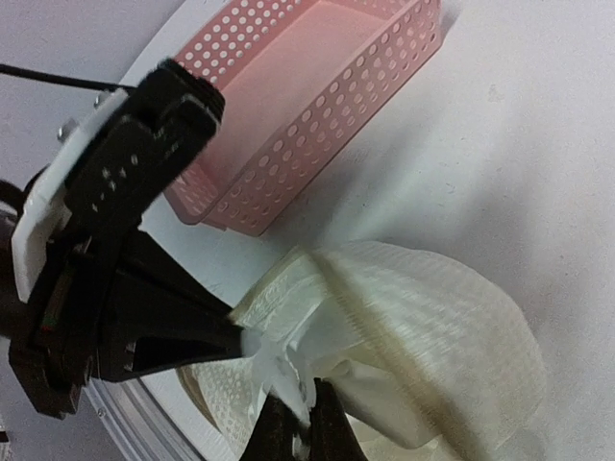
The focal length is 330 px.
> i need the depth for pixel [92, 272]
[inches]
Looks like 4.2 in.
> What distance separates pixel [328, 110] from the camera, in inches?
About 9.4 in.
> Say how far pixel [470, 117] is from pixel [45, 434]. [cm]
72.7 cm or so.
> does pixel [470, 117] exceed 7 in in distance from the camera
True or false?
true
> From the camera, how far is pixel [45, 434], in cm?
The camera is 36.1 cm from pixel [45, 434].
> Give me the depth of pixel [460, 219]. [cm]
22.8 cm, roughly.
